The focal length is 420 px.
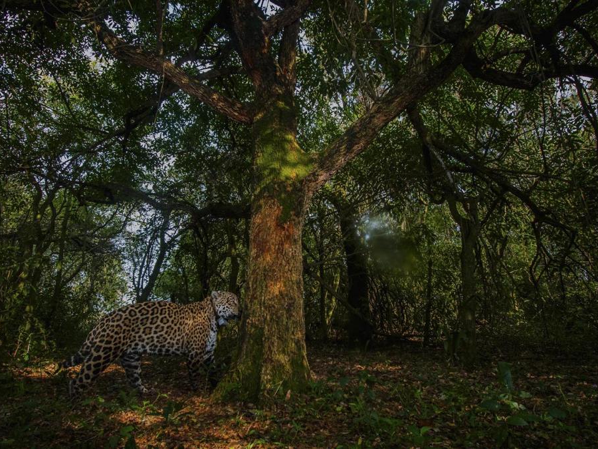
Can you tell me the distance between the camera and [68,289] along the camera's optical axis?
1205cm

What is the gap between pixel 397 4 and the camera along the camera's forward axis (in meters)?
7.24

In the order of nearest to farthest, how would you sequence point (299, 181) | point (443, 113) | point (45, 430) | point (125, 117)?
1. point (45, 430)
2. point (299, 181)
3. point (125, 117)
4. point (443, 113)

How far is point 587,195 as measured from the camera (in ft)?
22.6

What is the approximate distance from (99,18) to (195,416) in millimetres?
5674

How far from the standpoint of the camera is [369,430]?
410 cm

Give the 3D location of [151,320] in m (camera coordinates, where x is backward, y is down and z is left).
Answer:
(-6.33, 1.47, 2.25)

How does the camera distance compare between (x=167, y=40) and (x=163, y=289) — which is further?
(x=163, y=289)

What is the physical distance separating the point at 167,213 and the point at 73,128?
104 inches

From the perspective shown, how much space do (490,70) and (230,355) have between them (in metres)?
6.35

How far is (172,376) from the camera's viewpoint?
7284 millimetres

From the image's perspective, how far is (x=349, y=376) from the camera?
6.41 m

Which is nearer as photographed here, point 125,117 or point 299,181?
point 299,181

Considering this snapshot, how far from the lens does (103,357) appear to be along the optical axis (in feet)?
18.7

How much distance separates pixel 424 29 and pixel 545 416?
4835 mm

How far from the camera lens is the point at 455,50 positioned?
5.60 m

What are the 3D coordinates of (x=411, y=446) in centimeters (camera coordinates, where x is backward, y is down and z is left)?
(-374, 194, -98)

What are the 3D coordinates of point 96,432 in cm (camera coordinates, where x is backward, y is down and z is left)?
(-407, 205, 200)

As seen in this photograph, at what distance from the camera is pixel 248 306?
5171mm

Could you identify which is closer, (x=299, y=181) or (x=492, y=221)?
(x=299, y=181)

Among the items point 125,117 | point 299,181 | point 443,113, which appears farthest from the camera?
point 443,113

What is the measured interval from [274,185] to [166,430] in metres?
3.06

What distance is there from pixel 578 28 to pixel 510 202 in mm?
3189
